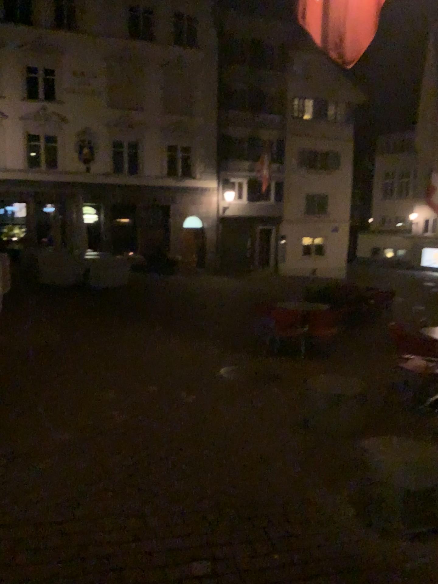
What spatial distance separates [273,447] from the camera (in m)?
3.78

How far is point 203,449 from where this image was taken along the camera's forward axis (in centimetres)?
364

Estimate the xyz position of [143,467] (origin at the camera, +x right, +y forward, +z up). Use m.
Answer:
(-0.50, 3.28, -1.22)

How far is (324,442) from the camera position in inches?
152

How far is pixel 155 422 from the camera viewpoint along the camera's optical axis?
13.5 feet

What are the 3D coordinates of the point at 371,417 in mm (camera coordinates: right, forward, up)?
(1359, 4328, -1166)

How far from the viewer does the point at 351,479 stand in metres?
3.27

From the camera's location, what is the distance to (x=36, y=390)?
4633mm

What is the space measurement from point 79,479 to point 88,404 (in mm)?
1389

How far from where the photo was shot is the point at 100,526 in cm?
260

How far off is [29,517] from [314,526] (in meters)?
1.56

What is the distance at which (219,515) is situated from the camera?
2.78 metres

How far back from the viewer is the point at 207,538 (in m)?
2.57

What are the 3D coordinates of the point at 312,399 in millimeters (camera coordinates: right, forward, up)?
(952, 4934, -1145)
